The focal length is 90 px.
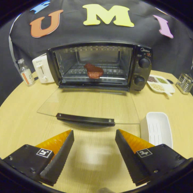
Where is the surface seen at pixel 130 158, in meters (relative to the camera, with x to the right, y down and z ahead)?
(0.039, 0.080, 0.065)

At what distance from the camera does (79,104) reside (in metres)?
0.27

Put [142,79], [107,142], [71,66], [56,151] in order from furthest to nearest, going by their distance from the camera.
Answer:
[71,66] > [142,79] > [107,142] > [56,151]

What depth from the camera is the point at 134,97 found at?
11.50 inches

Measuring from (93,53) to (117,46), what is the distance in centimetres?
25.1

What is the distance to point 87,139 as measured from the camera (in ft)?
0.59

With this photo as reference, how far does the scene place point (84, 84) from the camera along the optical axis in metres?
0.31

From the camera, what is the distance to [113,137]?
182 mm

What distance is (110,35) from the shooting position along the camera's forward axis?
1.396ft

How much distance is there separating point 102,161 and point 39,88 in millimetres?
441

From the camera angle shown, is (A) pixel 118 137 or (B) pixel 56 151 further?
(A) pixel 118 137

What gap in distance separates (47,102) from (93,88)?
7.34 inches

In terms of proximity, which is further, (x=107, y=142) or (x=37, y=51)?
(x=37, y=51)

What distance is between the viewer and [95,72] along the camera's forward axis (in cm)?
29.6

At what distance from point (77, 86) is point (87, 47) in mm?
165

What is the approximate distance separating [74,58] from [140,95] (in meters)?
0.37

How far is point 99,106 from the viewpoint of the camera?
0.27m

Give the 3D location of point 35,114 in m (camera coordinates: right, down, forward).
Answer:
(-0.216, 0.071, 0.240)

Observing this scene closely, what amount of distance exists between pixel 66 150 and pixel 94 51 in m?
0.48

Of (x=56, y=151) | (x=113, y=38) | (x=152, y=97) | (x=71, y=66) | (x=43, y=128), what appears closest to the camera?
(x=56, y=151)

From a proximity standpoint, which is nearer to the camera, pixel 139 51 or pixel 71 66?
pixel 139 51

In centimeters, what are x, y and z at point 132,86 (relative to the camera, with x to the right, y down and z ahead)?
(12.6, -4.0, 28.3)

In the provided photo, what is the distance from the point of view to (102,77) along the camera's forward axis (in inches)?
12.02
